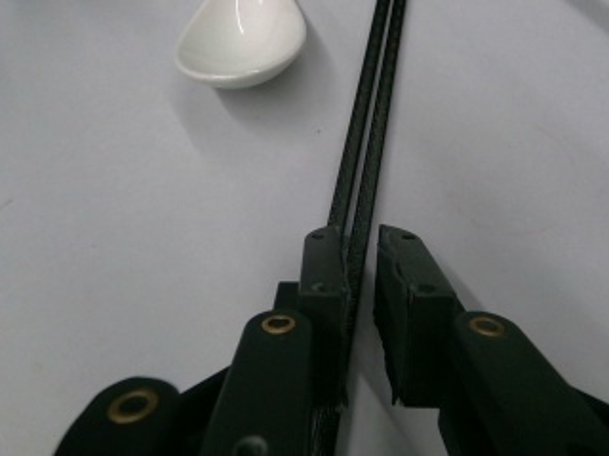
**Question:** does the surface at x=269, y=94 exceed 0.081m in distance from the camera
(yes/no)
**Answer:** yes

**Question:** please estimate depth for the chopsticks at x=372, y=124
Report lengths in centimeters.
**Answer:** 13.4cm

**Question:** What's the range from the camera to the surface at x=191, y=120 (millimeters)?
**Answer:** 144mm

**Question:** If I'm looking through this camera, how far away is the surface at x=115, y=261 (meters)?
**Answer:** 0.129m

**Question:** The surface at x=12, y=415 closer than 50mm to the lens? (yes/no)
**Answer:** no

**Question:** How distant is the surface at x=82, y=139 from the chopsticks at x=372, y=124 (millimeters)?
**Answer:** 101mm

